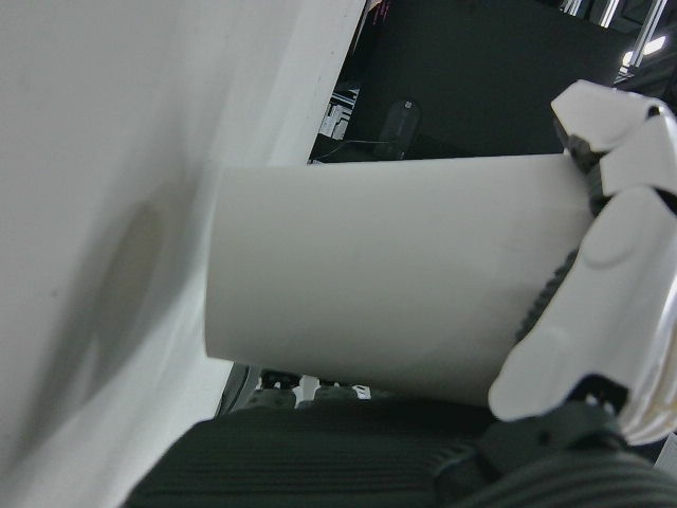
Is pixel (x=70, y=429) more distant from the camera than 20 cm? nope
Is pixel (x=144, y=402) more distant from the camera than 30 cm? nope
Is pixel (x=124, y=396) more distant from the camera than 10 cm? yep
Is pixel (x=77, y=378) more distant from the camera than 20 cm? nope
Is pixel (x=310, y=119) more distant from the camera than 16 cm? yep
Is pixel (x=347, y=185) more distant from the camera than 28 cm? nope
